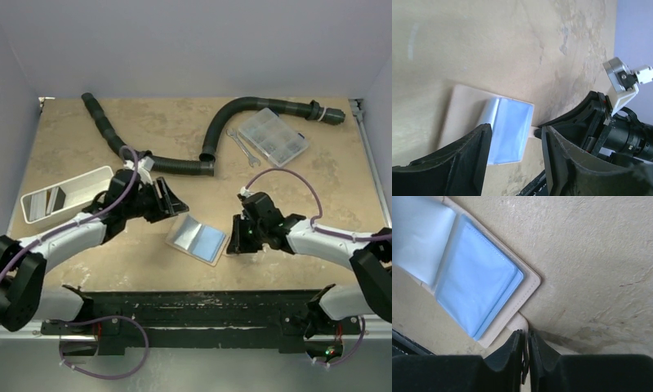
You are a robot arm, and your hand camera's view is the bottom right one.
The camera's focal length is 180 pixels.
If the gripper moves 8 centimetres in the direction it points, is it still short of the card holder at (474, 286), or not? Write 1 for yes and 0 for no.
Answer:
0
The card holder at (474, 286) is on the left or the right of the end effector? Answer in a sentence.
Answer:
Measured against the claw, the card holder at (474, 286) lies left.
